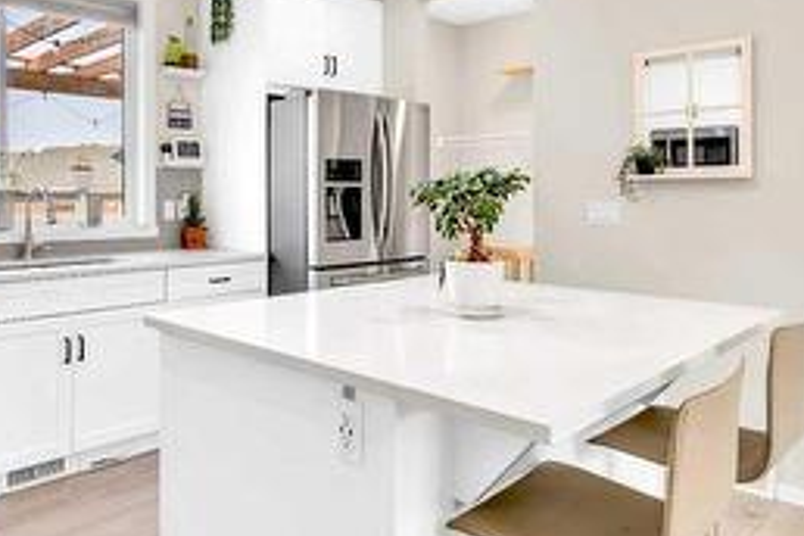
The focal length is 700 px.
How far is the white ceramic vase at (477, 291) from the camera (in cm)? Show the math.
Opposite edges: (440, 287), (505, 287)
Actual size ≈ 16.0 cm
Size in pixels = 505 - 440 = 65 px
Depth = focal length × actual size / size in pixels = 700 × 16.0 / 65 = 172.3 cm
